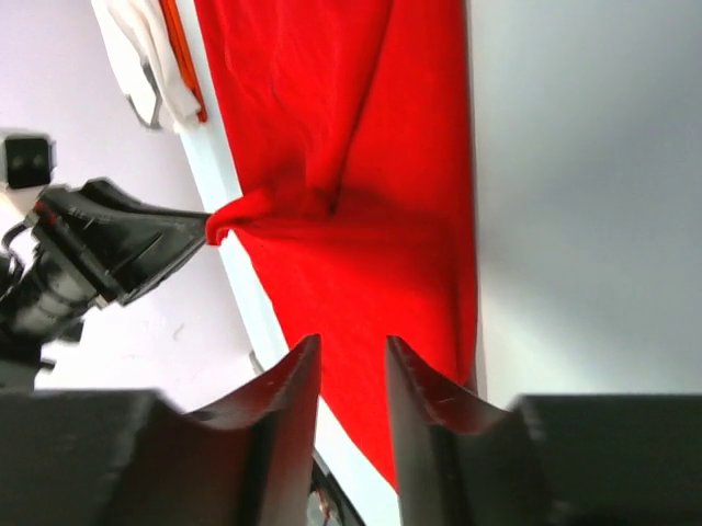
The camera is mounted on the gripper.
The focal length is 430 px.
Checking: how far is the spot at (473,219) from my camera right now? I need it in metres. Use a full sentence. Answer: From where the picture was taken, the spot at (473,219) is about 0.171 m away.
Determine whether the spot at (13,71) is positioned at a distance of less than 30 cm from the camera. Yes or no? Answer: No.
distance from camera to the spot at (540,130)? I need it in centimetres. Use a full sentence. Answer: The spot at (540,130) is at a depth of 13.3 cm.
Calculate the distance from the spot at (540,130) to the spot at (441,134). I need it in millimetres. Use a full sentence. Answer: The real-world distance between the spot at (540,130) and the spot at (441,134) is approximately 38 mm.
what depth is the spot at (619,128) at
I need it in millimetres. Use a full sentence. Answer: The camera is separated from the spot at (619,128) by 112 mm.
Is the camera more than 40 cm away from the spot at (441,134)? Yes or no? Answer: No.
